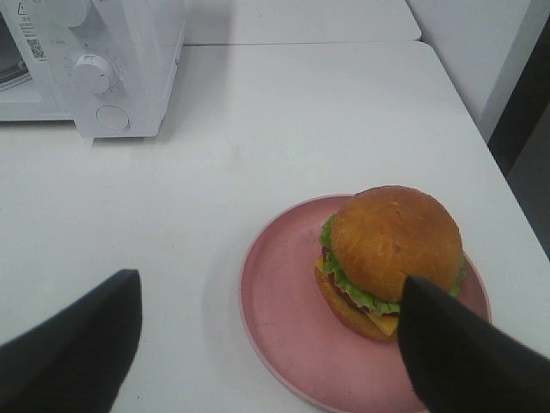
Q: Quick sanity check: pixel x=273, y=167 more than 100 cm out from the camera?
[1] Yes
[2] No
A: 2
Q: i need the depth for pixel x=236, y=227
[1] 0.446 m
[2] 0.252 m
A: 1
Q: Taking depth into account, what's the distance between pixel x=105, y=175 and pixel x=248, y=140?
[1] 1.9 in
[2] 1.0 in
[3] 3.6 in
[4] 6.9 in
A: 4
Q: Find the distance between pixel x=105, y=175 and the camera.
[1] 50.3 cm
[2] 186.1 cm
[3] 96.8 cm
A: 1
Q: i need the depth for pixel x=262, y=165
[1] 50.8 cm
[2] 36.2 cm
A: 1
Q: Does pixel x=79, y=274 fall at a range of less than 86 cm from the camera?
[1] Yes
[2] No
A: 1
